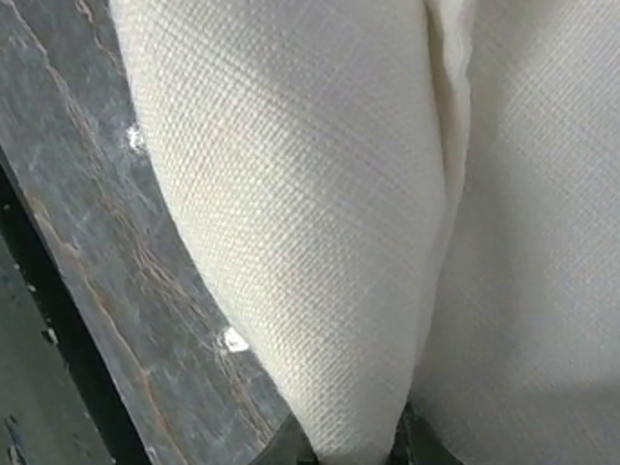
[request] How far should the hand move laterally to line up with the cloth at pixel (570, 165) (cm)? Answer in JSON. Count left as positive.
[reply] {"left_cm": -3.3}
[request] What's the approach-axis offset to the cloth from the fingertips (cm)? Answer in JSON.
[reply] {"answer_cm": 0.6}
